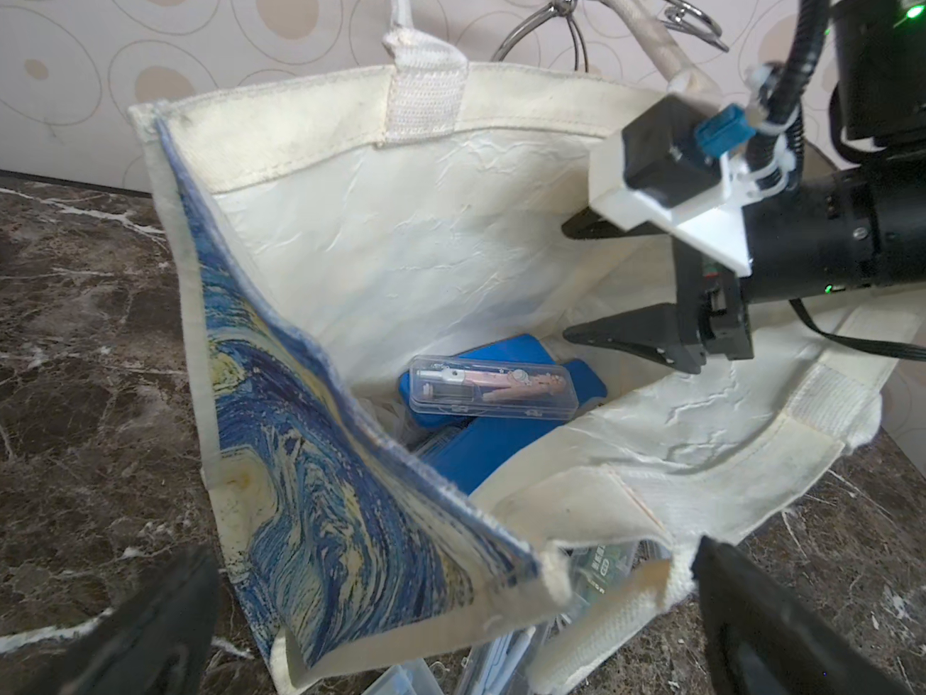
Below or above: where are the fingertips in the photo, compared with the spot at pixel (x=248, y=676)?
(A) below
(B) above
B
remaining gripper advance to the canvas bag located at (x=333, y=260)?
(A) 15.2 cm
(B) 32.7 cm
A
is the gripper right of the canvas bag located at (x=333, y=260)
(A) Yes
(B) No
A
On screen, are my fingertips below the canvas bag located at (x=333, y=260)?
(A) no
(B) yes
B
